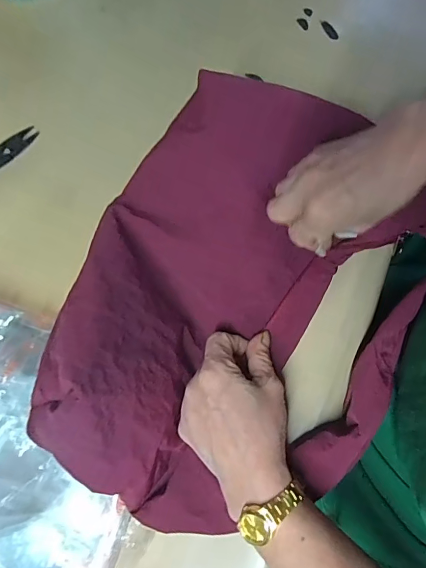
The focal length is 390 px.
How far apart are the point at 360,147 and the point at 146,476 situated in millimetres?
284

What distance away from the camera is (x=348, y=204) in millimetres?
266

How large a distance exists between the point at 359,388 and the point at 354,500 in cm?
13.7

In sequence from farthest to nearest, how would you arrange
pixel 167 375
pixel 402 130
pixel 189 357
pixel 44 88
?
pixel 44 88
pixel 189 357
pixel 167 375
pixel 402 130

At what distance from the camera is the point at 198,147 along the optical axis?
0.331 metres

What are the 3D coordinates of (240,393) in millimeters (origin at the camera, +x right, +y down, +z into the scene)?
(24, 82, 281)

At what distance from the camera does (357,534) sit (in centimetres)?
33.8

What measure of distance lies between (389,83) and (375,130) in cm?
23.9

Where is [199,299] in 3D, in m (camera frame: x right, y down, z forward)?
(-0.006, 0.016, 0.351)

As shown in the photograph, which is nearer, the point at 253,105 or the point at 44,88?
the point at 253,105

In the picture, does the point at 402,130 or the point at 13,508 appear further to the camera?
the point at 13,508

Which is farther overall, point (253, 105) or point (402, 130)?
point (253, 105)

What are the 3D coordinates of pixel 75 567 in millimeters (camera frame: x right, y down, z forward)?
(-101, 222, 310)

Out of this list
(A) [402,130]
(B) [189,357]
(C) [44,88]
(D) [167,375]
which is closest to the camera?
(A) [402,130]

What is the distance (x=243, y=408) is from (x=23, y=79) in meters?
0.445

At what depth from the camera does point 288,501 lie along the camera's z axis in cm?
24.3

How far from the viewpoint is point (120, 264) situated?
12.97 inches

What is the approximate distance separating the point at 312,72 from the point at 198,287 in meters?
0.305

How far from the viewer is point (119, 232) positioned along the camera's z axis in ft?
1.144

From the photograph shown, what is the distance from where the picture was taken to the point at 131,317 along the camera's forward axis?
0.302 metres

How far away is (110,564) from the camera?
1.025 feet

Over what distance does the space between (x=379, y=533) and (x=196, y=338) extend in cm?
24.9

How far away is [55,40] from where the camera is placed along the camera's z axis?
19.76 inches
